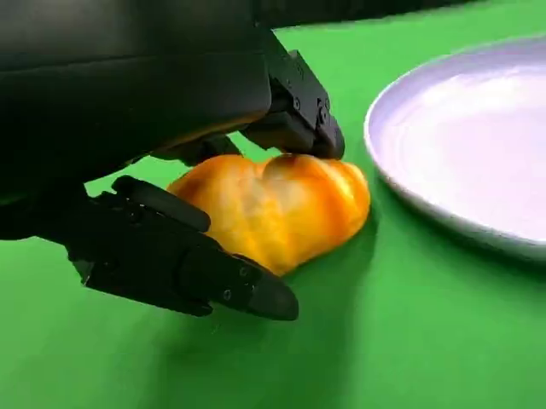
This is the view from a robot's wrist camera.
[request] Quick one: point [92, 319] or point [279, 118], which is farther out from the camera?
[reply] point [92, 319]
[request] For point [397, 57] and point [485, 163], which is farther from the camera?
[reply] point [397, 57]
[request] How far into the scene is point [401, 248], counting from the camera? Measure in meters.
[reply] 0.170
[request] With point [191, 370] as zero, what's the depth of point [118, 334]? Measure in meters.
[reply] 0.023
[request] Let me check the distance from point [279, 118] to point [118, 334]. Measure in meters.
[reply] 0.134
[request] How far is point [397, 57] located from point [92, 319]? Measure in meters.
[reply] 0.357
